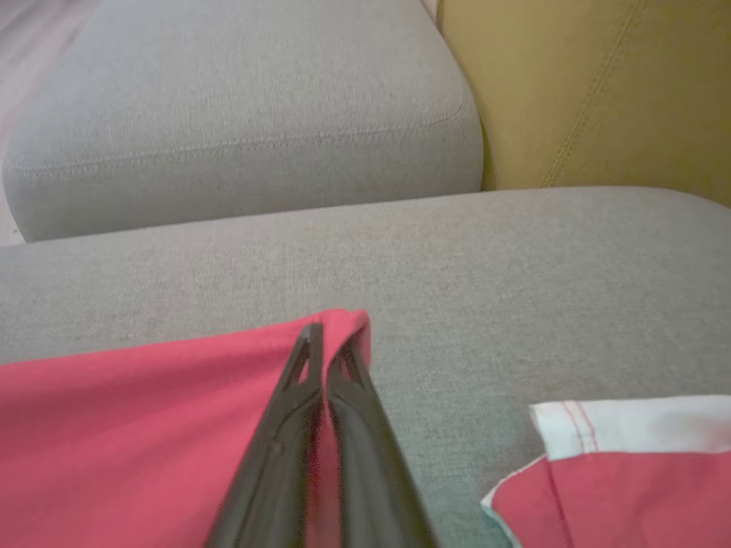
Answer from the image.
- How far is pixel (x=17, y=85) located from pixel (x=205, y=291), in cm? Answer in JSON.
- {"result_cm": 160.4}
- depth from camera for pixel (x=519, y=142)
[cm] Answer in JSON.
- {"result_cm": 41.8}
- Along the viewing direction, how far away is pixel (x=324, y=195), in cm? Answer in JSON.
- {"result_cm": 40.6}
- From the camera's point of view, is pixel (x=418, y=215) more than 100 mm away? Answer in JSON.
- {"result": true}
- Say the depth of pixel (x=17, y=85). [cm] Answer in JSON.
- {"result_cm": 116.8}
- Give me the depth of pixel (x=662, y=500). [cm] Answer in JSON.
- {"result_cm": 12.1}
